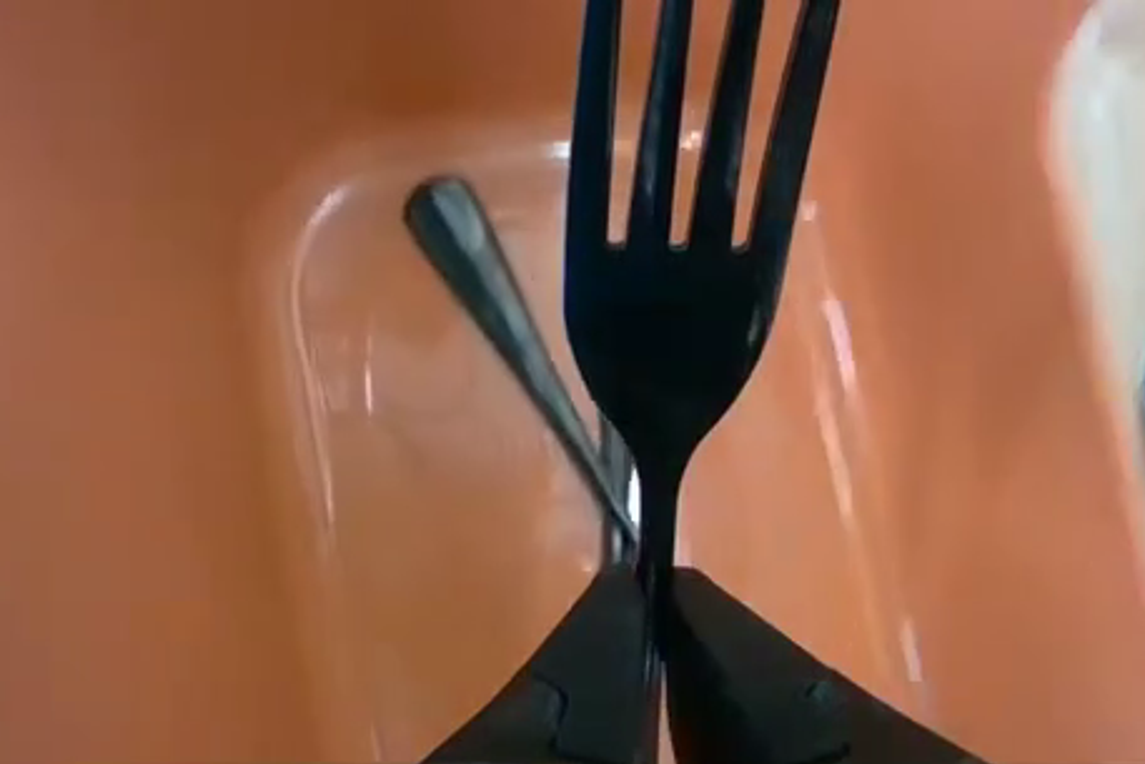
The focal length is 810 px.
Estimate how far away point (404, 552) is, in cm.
19.8
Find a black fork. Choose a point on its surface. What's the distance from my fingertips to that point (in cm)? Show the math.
Where the fingertips would meet: pixel (653, 600), depth ≈ 11.0 cm
Black fork: pixel (667, 304), depth ≈ 9.3 cm
Ahead = object depth - fingertip depth = 9.3 - 11.0 = -1.7 cm
Right of the fingertips ≈ 0.0 cm
Down from the fingertips ≈ -3.7 cm
Distance = √(ahead² + right² + down²) = √((-1.7)² + 0.0² + (-3.7)²) = 4.1 cm
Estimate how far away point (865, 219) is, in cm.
20.4
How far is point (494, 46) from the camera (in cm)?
18.3
